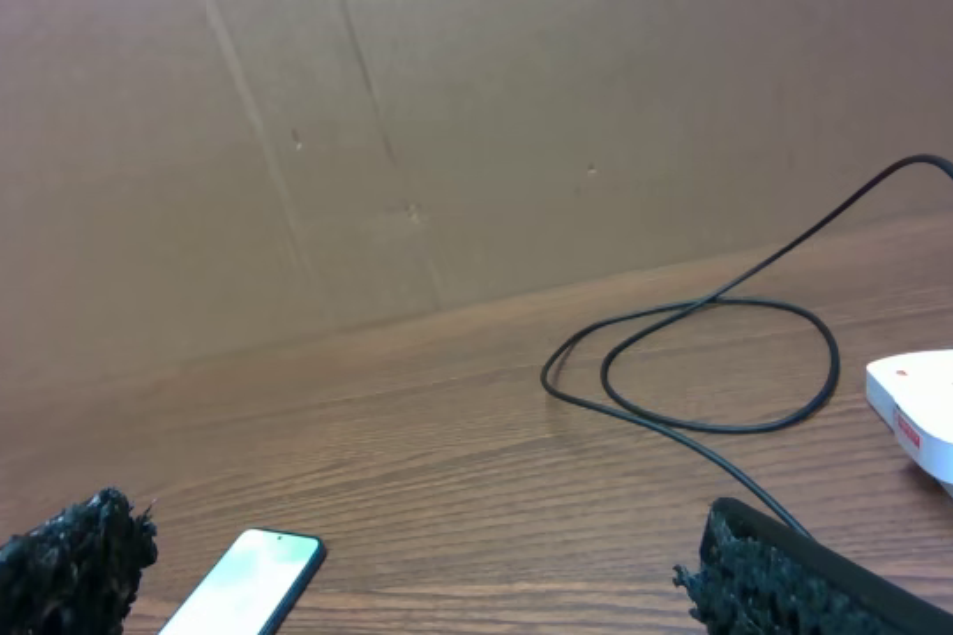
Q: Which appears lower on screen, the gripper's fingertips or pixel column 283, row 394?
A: the gripper's fingertips
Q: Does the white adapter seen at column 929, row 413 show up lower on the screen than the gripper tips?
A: no
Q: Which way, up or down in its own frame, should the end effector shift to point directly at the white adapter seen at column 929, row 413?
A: down
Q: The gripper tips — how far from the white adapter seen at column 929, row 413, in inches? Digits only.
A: 11
